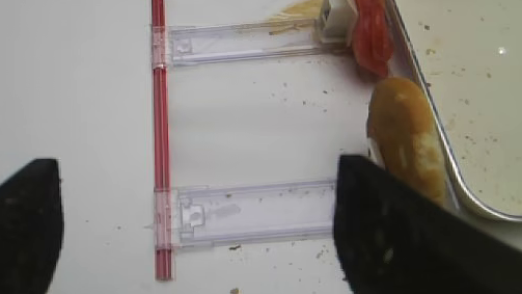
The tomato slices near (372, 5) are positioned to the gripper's right.
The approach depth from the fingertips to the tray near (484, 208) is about 0.146 m.
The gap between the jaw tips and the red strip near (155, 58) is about 0.286 m.
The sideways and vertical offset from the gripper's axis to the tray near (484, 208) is 0.169 m to the right and 0.112 m down.
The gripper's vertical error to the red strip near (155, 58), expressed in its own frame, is 0.065 m down.
